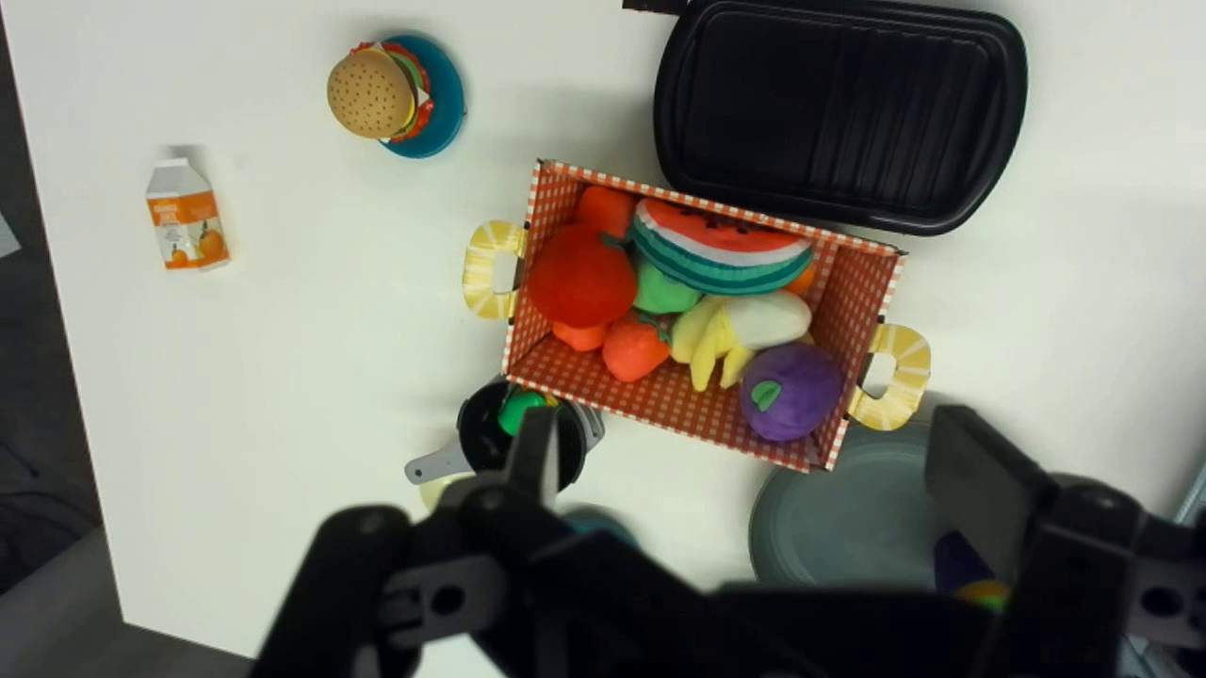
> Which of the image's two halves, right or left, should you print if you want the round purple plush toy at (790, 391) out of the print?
Left
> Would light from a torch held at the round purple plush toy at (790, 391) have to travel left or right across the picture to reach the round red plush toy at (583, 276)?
Left
